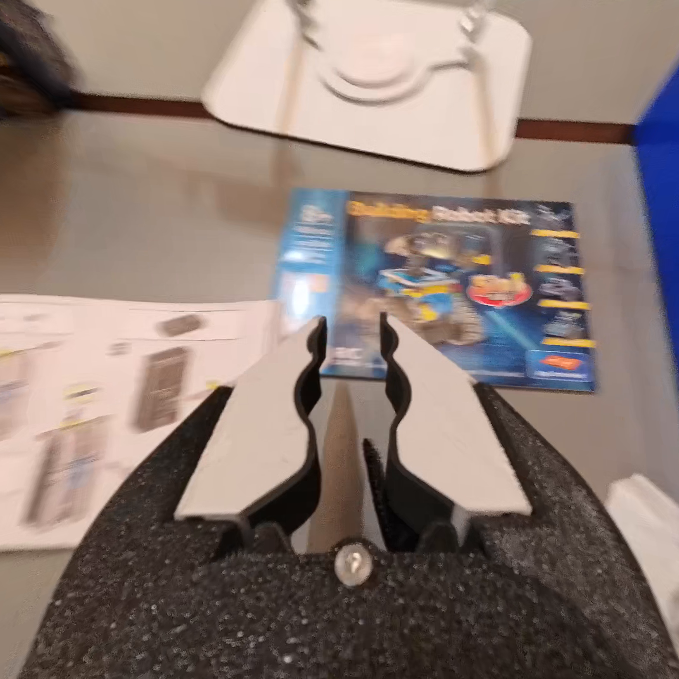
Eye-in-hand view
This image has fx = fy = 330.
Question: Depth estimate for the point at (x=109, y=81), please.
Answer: About 28.3 centimeters.

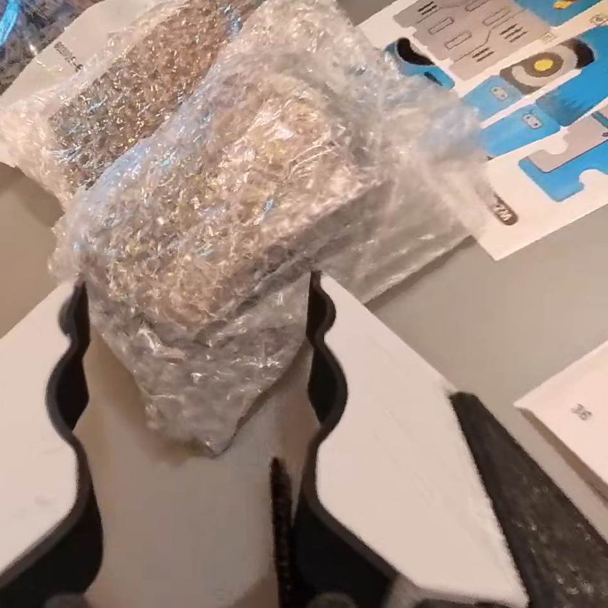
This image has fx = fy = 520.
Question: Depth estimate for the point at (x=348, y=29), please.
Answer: About 18.9 centimeters.

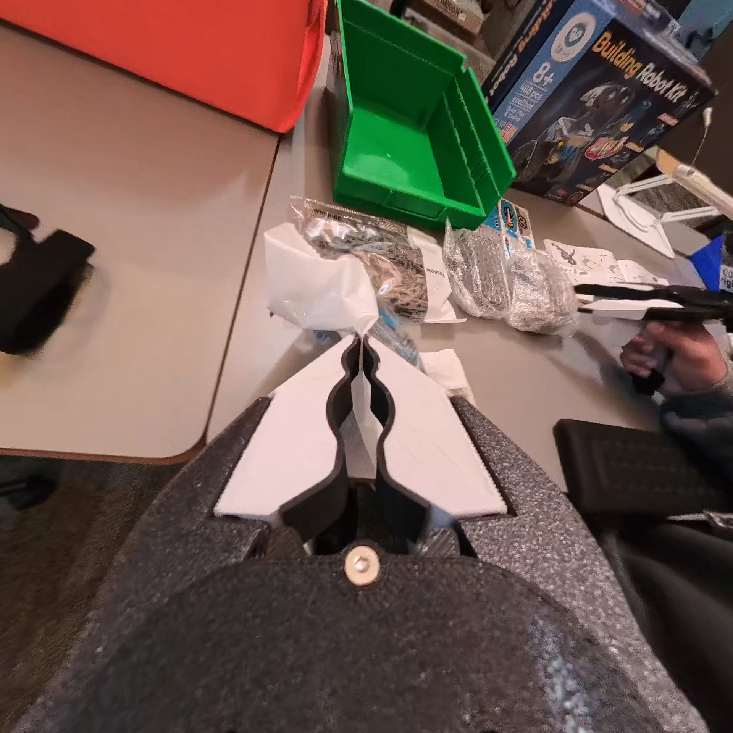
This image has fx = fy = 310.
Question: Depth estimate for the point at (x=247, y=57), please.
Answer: About 31.5 centimeters.

